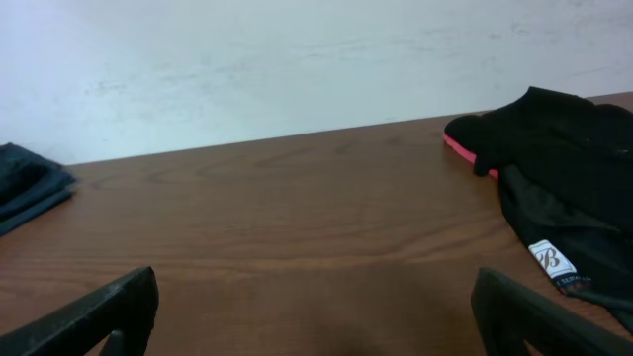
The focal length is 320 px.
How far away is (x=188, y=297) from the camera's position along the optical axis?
31.6cm

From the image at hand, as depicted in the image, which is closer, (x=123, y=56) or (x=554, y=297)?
(x=554, y=297)

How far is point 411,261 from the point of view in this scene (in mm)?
311

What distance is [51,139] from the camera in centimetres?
63.9

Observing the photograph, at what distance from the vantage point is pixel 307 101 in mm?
580

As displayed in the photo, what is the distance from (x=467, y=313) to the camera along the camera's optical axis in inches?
10.14

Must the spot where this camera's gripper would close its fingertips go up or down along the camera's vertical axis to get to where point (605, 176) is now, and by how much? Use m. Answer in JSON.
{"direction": "up", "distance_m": 0.035}

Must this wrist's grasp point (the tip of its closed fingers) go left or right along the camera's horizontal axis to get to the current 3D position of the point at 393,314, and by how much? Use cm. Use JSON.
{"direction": "right", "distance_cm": 6.7}

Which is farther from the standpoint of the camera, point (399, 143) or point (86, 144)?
point (86, 144)

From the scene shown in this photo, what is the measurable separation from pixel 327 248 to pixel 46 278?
0.33 meters

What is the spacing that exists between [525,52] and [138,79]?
669mm

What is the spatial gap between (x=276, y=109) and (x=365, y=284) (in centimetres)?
38.7

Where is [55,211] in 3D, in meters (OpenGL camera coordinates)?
(-0.410, -0.055, -0.505)

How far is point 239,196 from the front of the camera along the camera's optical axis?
45.9 centimetres

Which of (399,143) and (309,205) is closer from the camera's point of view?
(309,205)

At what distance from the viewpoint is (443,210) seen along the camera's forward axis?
1.206ft

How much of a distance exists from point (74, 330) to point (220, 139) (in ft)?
1.93

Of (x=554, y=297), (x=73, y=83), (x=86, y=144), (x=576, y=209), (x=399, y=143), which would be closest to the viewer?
(x=554, y=297)

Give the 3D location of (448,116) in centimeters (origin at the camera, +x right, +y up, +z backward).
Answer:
(24.6, 11.0, -58.4)

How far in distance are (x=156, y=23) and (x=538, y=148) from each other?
586 millimetres

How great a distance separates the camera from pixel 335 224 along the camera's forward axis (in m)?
0.37

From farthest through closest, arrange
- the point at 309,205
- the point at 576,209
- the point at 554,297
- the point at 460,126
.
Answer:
the point at 460,126
the point at 309,205
the point at 576,209
the point at 554,297

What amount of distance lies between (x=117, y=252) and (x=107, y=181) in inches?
9.17

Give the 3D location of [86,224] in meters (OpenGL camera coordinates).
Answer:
(-0.326, -0.070, -0.457)

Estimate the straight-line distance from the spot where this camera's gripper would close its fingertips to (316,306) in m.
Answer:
0.21

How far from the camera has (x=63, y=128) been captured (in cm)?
62.5

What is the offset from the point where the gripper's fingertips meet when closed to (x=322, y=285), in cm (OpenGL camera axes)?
(0.9, -6.8, -20.9)
